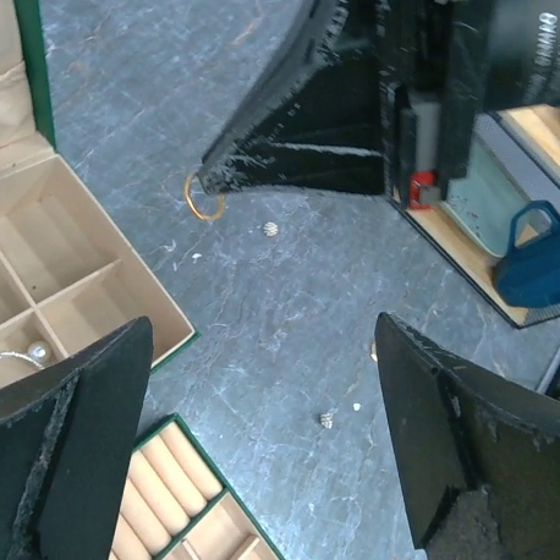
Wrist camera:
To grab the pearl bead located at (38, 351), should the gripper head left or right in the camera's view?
left

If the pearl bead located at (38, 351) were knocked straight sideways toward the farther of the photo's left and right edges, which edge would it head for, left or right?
right

